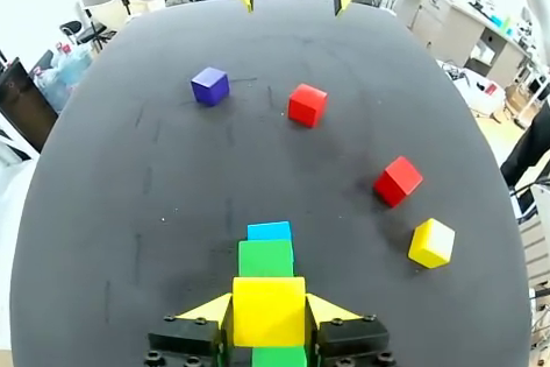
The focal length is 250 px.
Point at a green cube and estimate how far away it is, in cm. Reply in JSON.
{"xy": [263, 258], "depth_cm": 13.7}
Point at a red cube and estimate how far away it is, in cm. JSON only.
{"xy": [400, 178], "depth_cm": 19.3}
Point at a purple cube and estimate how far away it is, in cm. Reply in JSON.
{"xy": [212, 82], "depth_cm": 23.8}
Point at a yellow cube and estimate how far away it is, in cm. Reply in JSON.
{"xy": [269, 303], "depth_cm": 10.2}
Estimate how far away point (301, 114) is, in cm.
24.2
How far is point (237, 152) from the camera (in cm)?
23.8
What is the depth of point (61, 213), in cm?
20.9
